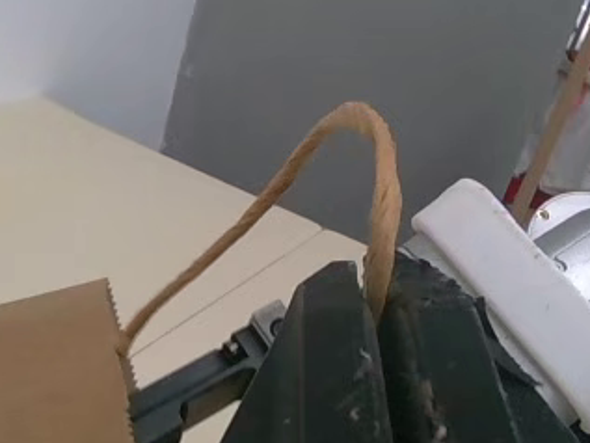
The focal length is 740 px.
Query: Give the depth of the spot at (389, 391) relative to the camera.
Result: ~6.8 centimeters
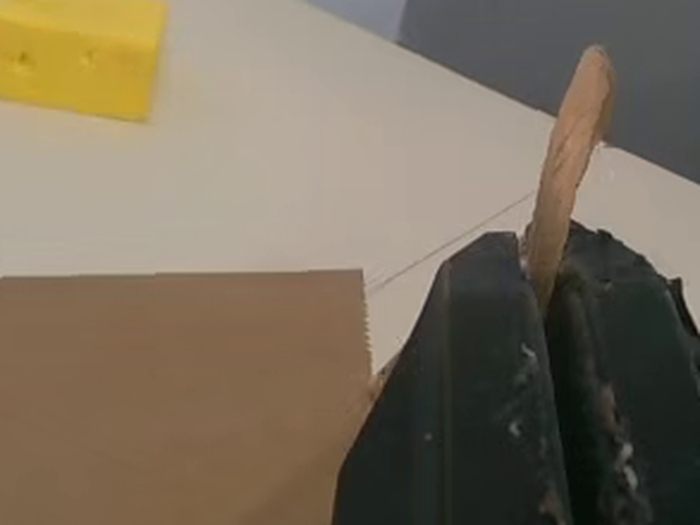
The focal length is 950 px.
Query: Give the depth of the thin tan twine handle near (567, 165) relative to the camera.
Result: ~8.5 centimeters
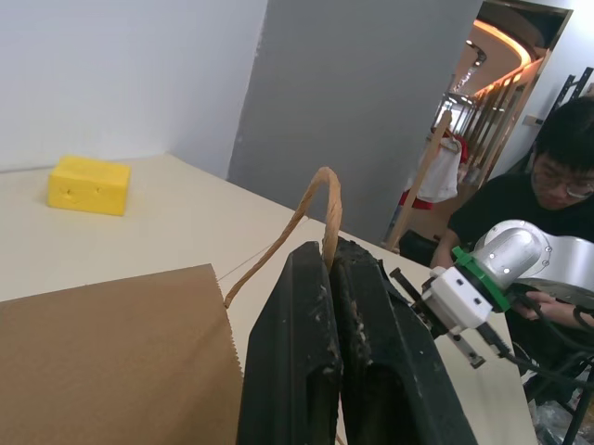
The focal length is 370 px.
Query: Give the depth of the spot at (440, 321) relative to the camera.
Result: ~32.8 centimeters
